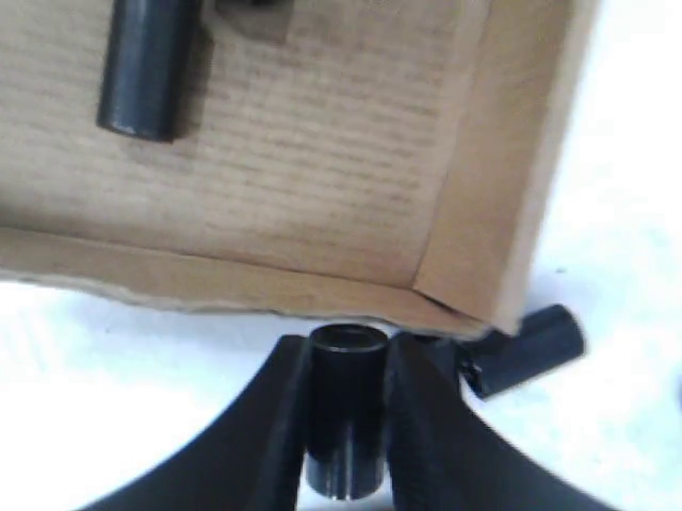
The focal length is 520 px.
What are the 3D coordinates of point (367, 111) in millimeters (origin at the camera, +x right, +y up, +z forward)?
(7, 34, 145)

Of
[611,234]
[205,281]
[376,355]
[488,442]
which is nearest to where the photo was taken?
[488,442]

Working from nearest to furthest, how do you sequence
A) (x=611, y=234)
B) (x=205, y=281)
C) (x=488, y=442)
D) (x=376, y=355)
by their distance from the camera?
(x=488, y=442)
(x=376, y=355)
(x=205, y=281)
(x=611, y=234)

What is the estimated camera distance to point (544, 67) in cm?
11.9

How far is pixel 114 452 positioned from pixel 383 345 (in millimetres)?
92

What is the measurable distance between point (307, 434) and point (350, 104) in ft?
0.279

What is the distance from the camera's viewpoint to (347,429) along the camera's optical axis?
0.345ft

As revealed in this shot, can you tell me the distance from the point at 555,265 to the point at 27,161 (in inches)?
5.95

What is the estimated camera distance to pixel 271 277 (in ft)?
0.451

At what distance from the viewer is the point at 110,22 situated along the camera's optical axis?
131mm

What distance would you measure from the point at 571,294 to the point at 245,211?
0.343ft

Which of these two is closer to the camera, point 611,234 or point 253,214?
point 253,214

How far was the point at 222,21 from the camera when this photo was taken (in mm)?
135

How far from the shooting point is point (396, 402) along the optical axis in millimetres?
98

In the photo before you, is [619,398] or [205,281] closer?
[205,281]

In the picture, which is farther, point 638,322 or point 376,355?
point 638,322

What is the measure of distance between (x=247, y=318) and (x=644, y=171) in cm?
12.9

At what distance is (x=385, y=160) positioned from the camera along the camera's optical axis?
0.486 ft

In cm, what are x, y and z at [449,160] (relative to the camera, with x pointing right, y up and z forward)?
(3.1, 2.1, 15.1)

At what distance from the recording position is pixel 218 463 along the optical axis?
0.068 metres

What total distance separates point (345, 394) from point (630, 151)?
12.1 centimetres

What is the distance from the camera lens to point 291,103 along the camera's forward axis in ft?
0.465

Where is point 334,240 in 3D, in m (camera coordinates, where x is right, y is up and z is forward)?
(-0.002, -0.002, 0.149)
